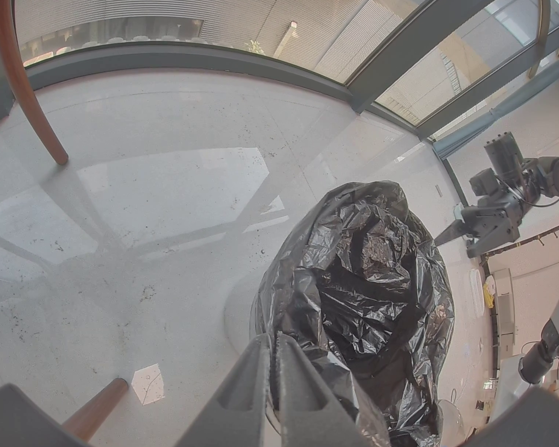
1. Let me know the depth of the spot at pixel (x=403, y=144). Measure in mm. Reply in plain English.
Roughly 1282mm from the viewpoint.
2. distance from camera to the spot at pixel (x=385, y=160)? Measure in mm. Reply in plain English.
955mm or so.
3. Judging by depth only, is the spot at pixel (x=415, y=153) nearer to the viewer than the spot at pixel (x=378, y=82)? Write 1 for yes and 0 for no.
0
4. Estimate the distance between the camera and the spot at pixel (x=275, y=115). Measure in mm. Reply in plain English.
Around 644mm.
5. Which of the spot at pixel (x=161, y=306) or the spot at pixel (x=438, y=217) is the shorter distance from the camera? Reply in plain English.
The spot at pixel (x=161, y=306), by the look of it.
